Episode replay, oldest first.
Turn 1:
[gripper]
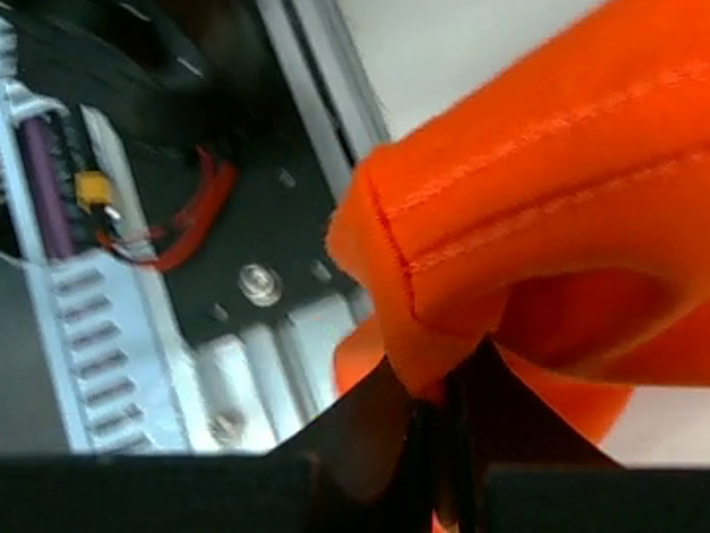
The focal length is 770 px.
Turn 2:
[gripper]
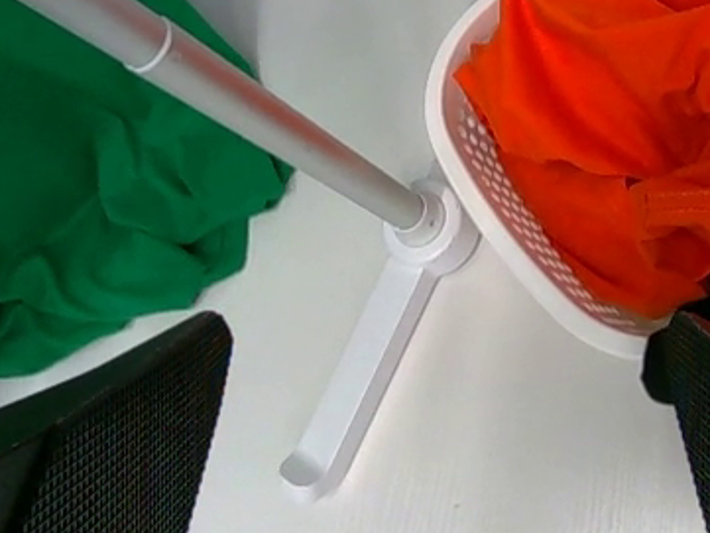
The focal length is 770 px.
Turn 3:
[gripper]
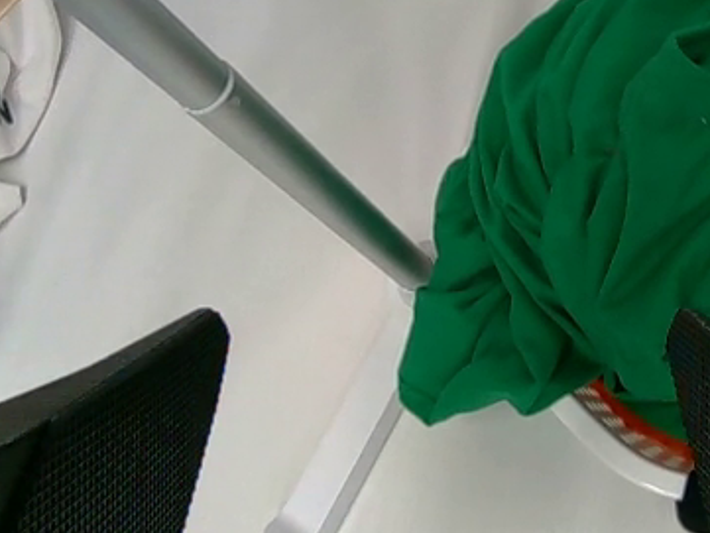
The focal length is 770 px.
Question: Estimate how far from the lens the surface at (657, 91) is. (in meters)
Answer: 0.295

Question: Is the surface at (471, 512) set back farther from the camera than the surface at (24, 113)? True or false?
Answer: False

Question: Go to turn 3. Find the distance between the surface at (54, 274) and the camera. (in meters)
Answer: 0.646

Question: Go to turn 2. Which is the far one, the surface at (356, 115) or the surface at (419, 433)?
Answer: surface at (356, 115)

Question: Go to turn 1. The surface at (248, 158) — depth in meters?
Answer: 0.313

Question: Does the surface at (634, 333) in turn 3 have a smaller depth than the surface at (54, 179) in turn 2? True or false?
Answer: True

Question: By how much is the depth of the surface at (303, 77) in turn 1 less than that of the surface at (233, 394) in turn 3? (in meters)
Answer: 0.221

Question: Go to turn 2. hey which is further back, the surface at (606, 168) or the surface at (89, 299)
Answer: surface at (89, 299)

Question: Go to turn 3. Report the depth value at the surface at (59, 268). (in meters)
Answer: 0.646

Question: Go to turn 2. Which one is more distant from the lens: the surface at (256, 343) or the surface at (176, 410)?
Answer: surface at (256, 343)

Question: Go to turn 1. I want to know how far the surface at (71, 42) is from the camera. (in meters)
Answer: 0.203

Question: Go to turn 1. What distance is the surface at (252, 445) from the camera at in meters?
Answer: 0.289

